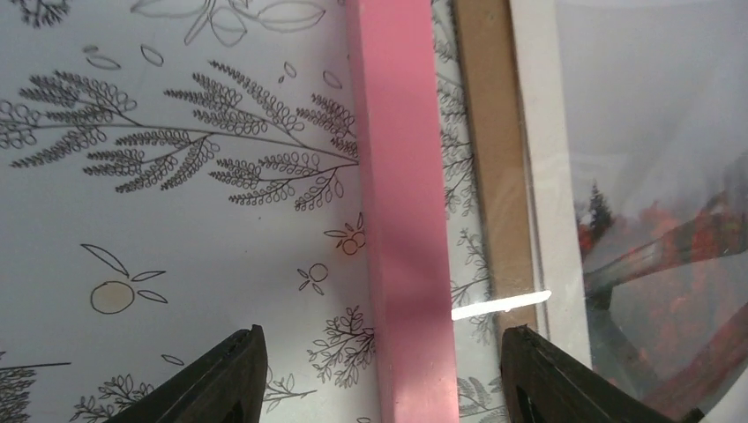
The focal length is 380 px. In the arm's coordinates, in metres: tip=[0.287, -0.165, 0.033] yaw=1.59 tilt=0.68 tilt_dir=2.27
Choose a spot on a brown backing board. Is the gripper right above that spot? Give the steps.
Brown backing board: pixel (497, 216)
Where the gripper would land: (336, 319)
Offset right in the image ≈ 0.067 m
Offset up in the image ≈ 0.030 m
Image right, in the arm's axes = (cos(yaw), sin(yaw)) = (cos(1.59), sin(1.59)) = (-0.019, 1.000)
Image up, in the arm's axes = (-sin(yaw), cos(yaw)) = (-1.000, -0.019)
Move = offset right × image right + offset up × image up = 0.067 × (-0.019, 1.000) + 0.030 × (-1.000, -0.019) = (-0.031, 0.066) m
New position = tip + move = (0.287, -0.165) + (-0.031, 0.066) = (0.256, -0.099) m
Distance to move = √((-0.031)² + 0.066²) = 0.073 m
Lined up (within 0.02 m)? 0.073 ≥ 0.02, so no
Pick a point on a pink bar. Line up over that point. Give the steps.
Pink bar: pixel (391, 41)
Where the gripper would land: (336, 319)
Offset right in the image ≈ 0.012 m
Offset up in the image ≈ 0.083 m
Image right, in the arm's axes = (cos(yaw), sin(yaw)) = (cos(1.59), sin(1.59)) = (-0.019, 1.000)
Image up, in the arm's axes = (-sin(yaw), cos(yaw)) = (-1.000, -0.019)
Move = offset right × image right + offset up × image up = 0.012 × (-0.019, 1.000) + 0.083 × (-1.000, -0.019) = (-0.083, 0.010) m
New position = tip + move = (0.287, -0.165) + (-0.083, 0.010) = (0.204, -0.155) m
Distance to move = √((-0.083)² + 0.010²) = 0.084 m
Lined up before moving (within 0.02 m)? 0.084 ≥ 0.02, so no
